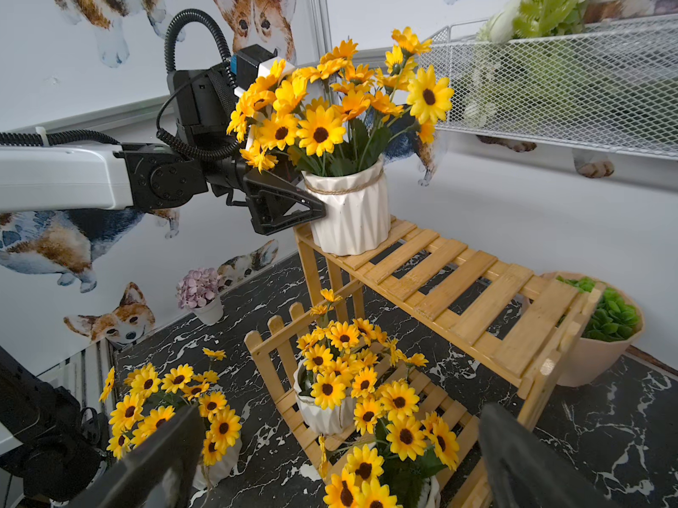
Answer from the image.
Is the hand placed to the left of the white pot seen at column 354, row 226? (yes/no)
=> Yes.
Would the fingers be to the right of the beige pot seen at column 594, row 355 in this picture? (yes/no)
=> No.
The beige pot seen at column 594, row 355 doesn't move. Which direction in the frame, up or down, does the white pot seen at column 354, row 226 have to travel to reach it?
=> Down.
